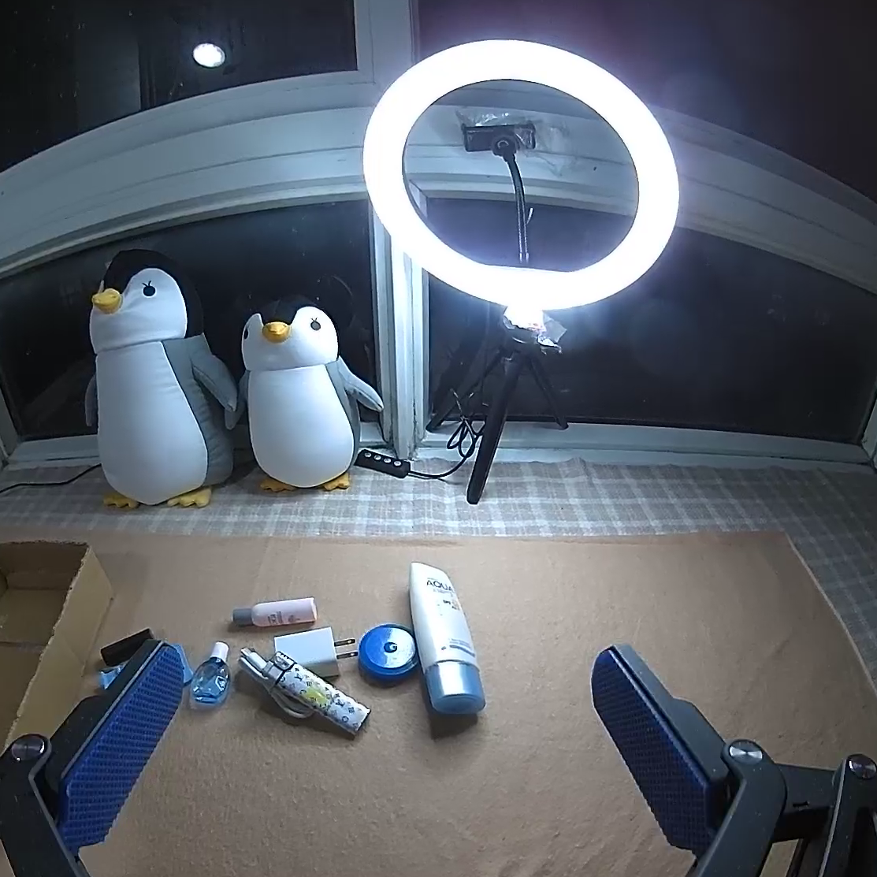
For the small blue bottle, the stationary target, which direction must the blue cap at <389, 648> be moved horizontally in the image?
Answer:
left
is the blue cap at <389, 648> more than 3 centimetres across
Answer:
yes
